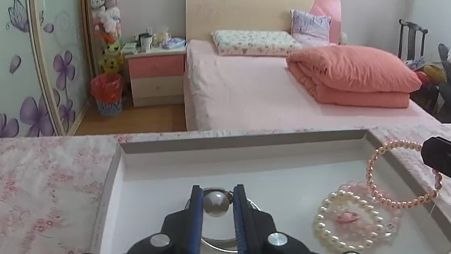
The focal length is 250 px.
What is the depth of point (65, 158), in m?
0.280
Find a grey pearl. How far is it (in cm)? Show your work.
Position in the image: (215, 201)
Opposite edges: (216, 190), (216, 216)
Span in pixels = 216 - 190 = 26 px
Physical span: about 1.4 cm
Depth = focal length * physical span / span in pixels = 250 * 1.4 / 26 = 13.5 cm
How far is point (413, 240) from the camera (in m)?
0.178
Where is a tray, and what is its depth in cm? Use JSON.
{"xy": [286, 172], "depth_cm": 27.1}
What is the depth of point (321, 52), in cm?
117.3
